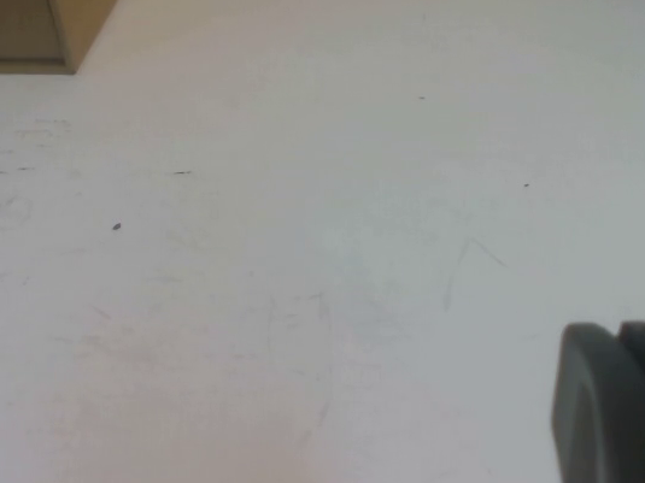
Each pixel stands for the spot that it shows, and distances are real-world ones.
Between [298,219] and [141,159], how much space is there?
0.312 feet

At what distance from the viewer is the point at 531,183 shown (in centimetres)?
35.2

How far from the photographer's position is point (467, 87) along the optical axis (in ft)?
1.376

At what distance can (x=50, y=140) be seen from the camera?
0.389 metres

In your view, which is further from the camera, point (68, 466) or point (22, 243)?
point (22, 243)

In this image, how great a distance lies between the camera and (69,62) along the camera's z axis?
43.1 centimetres

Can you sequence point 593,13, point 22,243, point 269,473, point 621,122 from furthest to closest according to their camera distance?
point 593,13 > point 621,122 > point 22,243 > point 269,473

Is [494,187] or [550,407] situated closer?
[550,407]

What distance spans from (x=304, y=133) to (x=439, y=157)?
7.3cm

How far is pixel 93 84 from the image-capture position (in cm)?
43.0

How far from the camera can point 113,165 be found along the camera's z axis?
372mm

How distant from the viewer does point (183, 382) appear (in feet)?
0.889

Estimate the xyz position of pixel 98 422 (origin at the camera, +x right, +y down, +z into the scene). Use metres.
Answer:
(-0.079, 0.064, 0.259)

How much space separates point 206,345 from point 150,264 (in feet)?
0.178

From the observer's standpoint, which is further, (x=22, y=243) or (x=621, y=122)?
(x=621, y=122)

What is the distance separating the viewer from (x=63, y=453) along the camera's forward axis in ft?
0.823

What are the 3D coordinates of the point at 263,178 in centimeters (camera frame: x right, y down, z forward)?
(-2.9, -3.1, 36.1)

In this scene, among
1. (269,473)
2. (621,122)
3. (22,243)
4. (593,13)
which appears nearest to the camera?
(269,473)

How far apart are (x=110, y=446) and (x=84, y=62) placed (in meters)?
0.276

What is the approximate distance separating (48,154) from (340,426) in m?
0.221

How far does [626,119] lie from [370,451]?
0.806ft

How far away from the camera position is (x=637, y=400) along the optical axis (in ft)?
0.259

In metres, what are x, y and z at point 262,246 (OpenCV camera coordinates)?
(-0.027, 0.002, 0.324)
